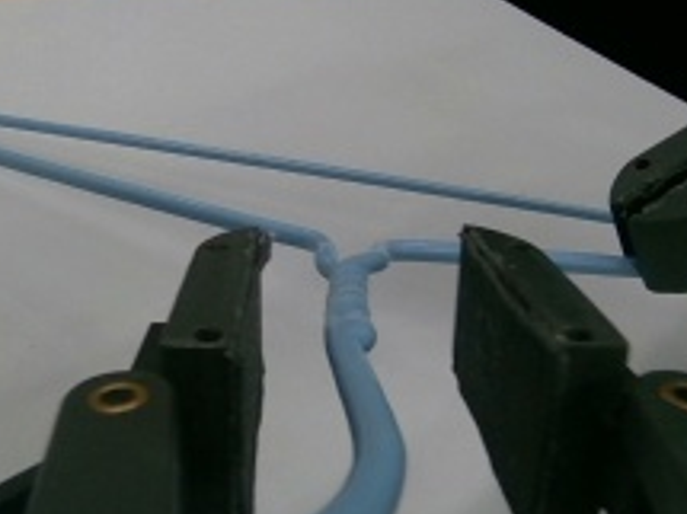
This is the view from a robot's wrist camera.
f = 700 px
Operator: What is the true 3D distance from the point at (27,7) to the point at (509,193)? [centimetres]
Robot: 23.3 centimetres
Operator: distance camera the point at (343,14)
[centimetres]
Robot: 40.3 centimetres
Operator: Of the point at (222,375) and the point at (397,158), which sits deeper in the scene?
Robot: the point at (397,158)
